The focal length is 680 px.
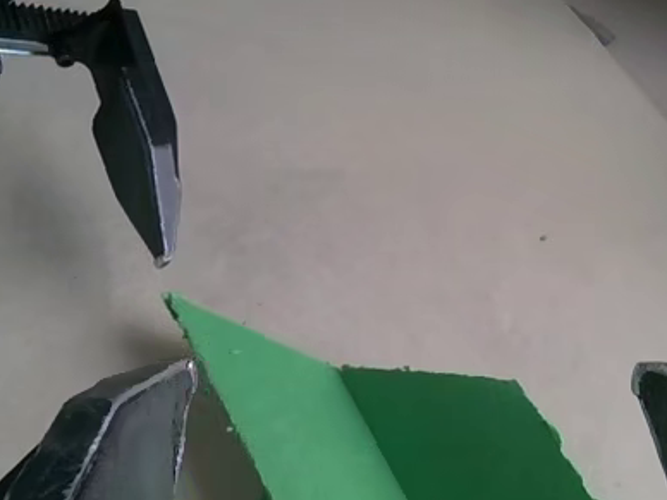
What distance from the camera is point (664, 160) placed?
0.926 feet

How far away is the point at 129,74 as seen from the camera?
19.2 cm

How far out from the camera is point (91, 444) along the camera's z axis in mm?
70

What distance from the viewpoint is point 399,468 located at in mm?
163

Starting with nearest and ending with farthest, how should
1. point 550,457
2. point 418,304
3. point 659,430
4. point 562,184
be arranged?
1. point 659,430
2. point 550,457
3. point 418,304
4. point 562,184

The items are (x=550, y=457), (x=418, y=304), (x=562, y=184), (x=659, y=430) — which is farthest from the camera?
(x=562, y=184)

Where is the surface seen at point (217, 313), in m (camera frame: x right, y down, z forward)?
(-0.034, 0.019, 0.199)

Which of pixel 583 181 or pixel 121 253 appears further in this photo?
pixel 583 181

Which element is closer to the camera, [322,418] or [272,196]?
[322,418]

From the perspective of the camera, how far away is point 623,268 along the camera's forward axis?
0.23 metres

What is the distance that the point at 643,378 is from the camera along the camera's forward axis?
0.10 metres

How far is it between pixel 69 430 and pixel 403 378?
12.6 cm

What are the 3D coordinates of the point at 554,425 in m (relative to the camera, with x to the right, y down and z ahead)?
(0.061, 0.049, 0.180)

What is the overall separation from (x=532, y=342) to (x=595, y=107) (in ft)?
0.50

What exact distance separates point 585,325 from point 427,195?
0.07 m

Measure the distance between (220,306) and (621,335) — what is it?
0.12 m

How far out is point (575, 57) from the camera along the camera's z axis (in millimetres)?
341

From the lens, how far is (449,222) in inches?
9.42

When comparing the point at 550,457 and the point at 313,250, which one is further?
the point at 313,250

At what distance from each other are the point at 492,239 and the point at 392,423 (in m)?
0.09

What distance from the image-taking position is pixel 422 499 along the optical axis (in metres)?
0.16

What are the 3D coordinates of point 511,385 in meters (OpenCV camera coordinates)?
(0.051, 0.039, 0.186)
